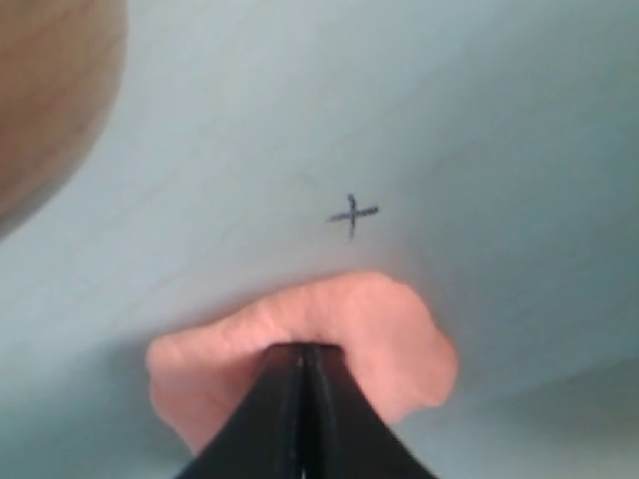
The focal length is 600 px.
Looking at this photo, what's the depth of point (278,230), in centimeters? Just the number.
11.6
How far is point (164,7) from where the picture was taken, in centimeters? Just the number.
10.0
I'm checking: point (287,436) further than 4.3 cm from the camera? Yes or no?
Yes
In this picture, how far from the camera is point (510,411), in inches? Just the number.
5.3
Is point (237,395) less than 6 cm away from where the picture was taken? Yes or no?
No
